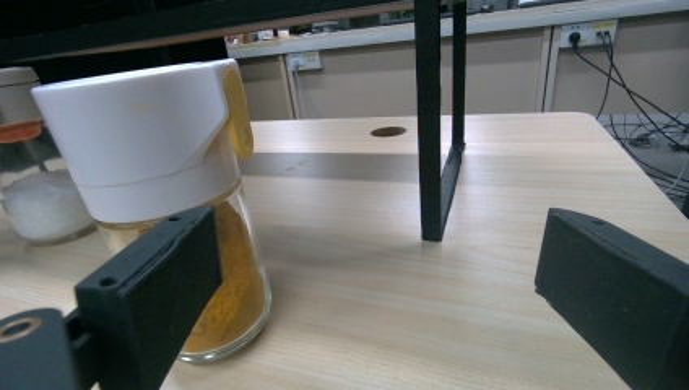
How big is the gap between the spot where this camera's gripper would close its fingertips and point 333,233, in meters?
0.188

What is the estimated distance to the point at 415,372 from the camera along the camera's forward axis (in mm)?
167

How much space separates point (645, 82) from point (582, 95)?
8.32 inches

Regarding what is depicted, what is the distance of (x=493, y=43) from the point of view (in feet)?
4.896

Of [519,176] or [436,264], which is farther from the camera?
[519,176]

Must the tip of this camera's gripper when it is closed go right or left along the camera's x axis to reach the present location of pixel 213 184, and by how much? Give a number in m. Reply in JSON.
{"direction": "left", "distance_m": 0.065}

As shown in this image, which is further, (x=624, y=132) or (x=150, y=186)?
(x=624, y=132)

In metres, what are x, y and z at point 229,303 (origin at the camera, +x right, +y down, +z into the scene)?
(-0.056, 0.053, 0.173)

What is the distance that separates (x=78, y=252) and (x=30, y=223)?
0.072 metres

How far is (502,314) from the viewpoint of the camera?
0.636ft

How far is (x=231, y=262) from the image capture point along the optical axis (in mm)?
169

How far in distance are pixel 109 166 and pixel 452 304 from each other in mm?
184

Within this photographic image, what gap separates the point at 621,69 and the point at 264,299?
177.2 centimetres

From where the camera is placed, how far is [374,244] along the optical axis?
10.78 inches

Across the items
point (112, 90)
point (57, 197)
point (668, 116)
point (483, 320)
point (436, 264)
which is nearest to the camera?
point (112, 90)

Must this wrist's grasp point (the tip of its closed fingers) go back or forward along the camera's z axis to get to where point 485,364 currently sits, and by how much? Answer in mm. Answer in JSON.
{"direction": "forward", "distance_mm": 54}

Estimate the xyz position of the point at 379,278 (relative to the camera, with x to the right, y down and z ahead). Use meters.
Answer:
(0.023, 0.056, 0.235)

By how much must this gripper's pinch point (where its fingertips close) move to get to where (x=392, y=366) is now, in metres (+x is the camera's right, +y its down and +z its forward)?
(0.015, 0.077, 0.059)

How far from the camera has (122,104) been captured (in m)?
0.125

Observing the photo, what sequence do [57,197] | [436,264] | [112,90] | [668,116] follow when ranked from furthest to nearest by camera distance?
[668,116], [57,197], [436,264], [112,90]

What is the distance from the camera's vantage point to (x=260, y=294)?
191mm

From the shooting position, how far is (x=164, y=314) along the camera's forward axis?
0.065 m

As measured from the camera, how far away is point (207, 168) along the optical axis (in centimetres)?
14.9

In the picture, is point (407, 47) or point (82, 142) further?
point (407, 47)

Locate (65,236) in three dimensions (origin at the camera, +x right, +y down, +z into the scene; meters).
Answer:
(-0.277, 0.041, 0.349)

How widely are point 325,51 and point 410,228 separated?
1509 mm

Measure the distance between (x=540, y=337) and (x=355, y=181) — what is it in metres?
0.250
